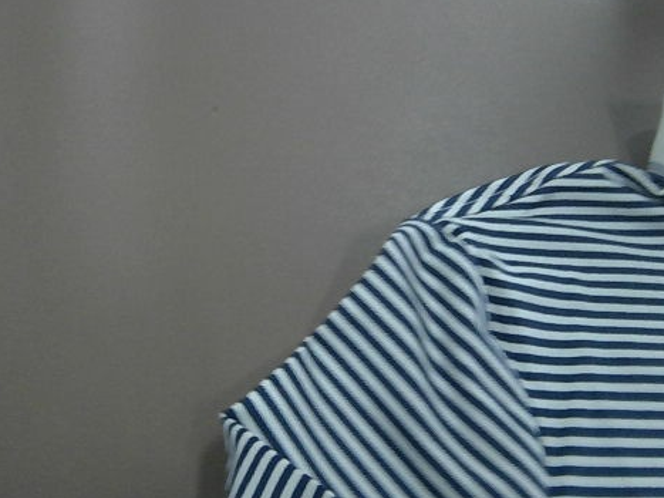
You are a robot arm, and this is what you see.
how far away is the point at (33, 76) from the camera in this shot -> Estimated at 27.5 cm.
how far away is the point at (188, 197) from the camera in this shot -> Estimated at 25.6 cm.
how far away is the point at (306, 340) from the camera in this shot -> Estimated at 22.9 cm.
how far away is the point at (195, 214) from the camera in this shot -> Estimated at 25.3 cm.
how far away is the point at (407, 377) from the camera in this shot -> Estimated at 22.0 cm.
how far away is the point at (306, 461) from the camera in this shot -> Estimated at 20.9 cm.
